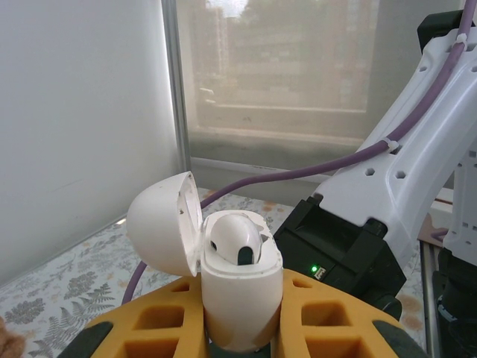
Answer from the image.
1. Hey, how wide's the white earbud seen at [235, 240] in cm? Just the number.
1.2
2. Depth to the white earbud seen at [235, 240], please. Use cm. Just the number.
6.8
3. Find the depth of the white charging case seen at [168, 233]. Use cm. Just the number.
6.8
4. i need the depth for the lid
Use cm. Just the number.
6.9
